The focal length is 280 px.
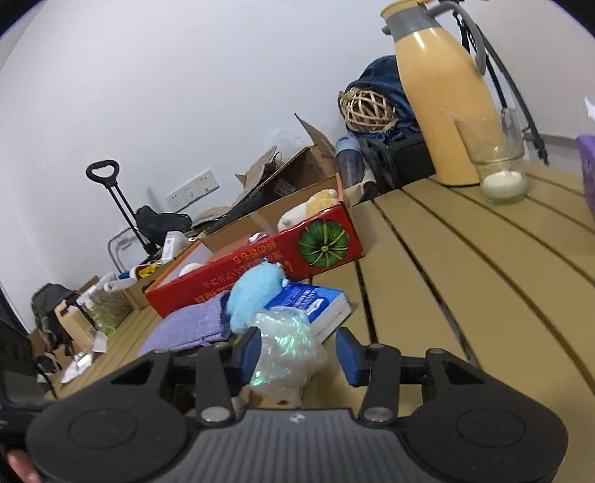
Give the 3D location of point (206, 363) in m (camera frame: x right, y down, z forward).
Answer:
(-0.030, 0.031, 0.084)

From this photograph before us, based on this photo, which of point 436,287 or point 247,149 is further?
point 247,149

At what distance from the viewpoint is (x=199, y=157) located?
1052 millimetres

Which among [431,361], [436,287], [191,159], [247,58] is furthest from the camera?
[191,159]

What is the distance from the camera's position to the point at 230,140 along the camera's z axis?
1012 millimetres

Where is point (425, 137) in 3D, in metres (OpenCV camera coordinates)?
(0.205, -0.212, 0.378)

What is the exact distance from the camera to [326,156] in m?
0.683

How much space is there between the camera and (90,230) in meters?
1.220

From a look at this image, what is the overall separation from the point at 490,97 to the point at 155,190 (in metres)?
1.274

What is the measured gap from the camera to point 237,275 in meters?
0.344

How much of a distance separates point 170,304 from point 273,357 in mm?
294

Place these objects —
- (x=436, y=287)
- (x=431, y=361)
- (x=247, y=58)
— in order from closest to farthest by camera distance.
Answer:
(x=431, y=361) < (x=436, y=287) < (x=247, y=58)

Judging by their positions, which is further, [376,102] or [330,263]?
[376,102]

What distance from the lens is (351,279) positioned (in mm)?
289

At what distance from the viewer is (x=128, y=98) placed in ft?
3.016

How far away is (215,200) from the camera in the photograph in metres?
1.133

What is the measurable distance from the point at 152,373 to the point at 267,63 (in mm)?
1148

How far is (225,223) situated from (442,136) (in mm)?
495

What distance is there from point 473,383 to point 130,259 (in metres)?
1.554

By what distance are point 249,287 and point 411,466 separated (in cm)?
26.7

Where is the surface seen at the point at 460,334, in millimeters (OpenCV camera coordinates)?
(110, 45, 161)

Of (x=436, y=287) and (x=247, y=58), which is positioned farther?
(x=247, y=58)

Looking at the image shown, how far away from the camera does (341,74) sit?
86.0 centimetres
